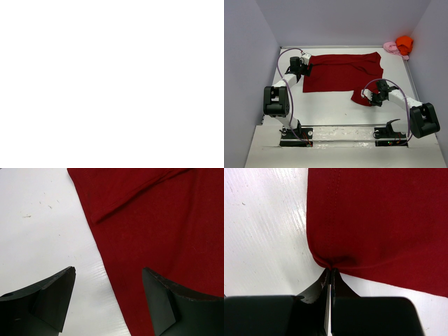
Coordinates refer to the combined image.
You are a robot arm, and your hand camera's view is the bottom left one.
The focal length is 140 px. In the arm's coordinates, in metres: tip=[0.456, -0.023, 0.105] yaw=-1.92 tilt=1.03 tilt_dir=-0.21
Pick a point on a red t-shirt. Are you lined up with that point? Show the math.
Red t-shirt: pixel (157, 227)
Where the gripper would land if lowered vertically: (121, 269)
Offset right in the picture ≈ 0.062 m
Offset up in the picture ≈ 0.066 m
Picture right, in the arm's axes = (cos(yaw), sin(yaw)) = (cos(-1.92), sin(-1.92)) = (-0.342, -0.940)
Picture up, in the arm's axes = (-sin(yaw), cos(yaw)) = (0.940, -0.342)
Move = offset right * picture right + offset up * picture up = 0.062 * (-0.342, -0.940) + 0.066 * (0.940, -0.342) = (0.041, -0.081) m
New position = tip + move = (0.456, -0.023) + (0.041, -0.081) = (0.497, -0.104) m
Length of the move = sqrt(0.041^2 + (-0.081)^2) = 0.091 m
Lined up (within 0.02 m)? 0.091 >= 0.02, so no
